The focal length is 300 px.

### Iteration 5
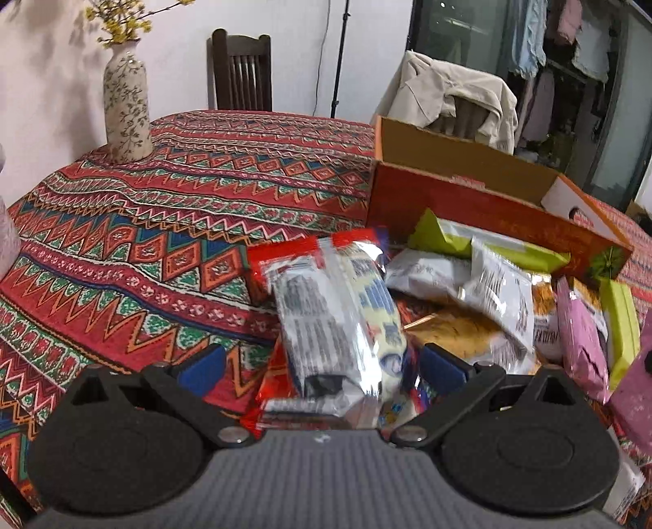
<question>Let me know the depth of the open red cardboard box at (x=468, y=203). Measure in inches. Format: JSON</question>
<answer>{"result_in": 9.2}</answer>

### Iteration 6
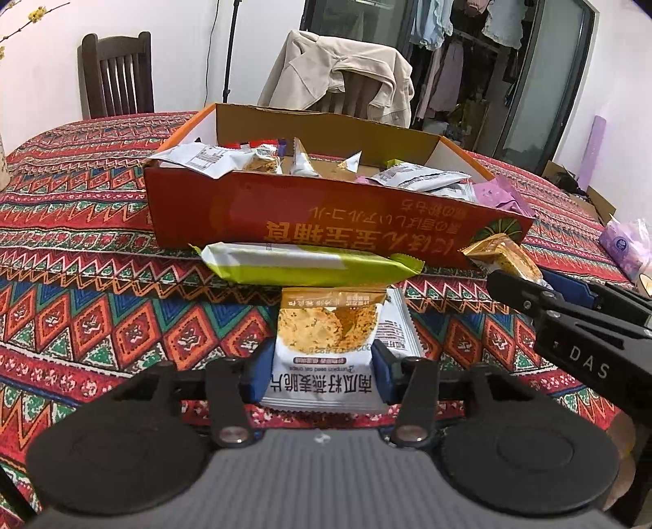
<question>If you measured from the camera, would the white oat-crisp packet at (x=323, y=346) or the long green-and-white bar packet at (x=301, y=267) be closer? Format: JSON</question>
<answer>{"result": "white oat-crisp packet"}</answer>

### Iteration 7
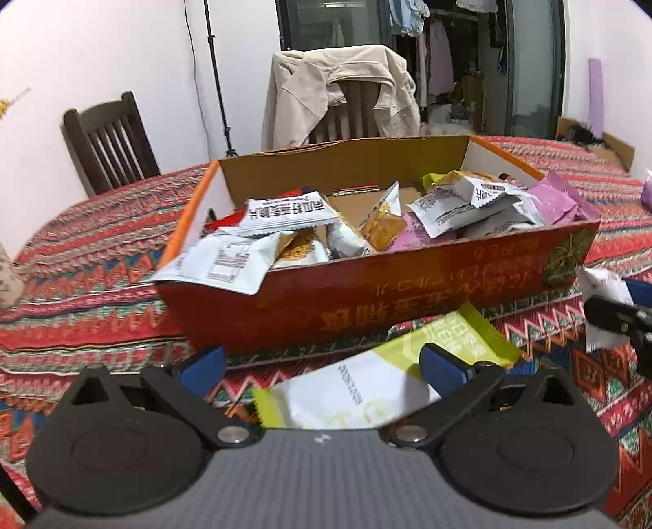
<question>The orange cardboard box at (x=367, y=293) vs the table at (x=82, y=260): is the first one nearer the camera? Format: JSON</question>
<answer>{"result": true}</answer>
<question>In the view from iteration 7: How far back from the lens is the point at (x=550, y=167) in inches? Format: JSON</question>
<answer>{"result_in": 17.3}</answer>
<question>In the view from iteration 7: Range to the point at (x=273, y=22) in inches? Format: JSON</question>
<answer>{"result_in": 51.2}</answer>
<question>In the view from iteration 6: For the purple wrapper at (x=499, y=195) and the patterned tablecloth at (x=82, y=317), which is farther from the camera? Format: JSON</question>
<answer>{"result": "purple wrapper"}</answer>
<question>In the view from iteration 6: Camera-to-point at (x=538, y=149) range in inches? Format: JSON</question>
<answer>{"result_in": 82.1}</answer>
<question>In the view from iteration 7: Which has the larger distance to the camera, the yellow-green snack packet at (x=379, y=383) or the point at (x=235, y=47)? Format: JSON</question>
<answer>{"result": "point at (x=235, y=47)"}</answer>
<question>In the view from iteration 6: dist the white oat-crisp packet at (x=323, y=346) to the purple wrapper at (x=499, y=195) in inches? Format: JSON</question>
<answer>{"result_in": 9.1}</answer>
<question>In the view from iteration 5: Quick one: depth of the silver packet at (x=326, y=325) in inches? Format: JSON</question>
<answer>{"result_in": 5.6}</answer>
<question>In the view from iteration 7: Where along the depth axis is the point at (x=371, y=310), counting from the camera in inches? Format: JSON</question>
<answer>{"result_in": 7.1}</answer>
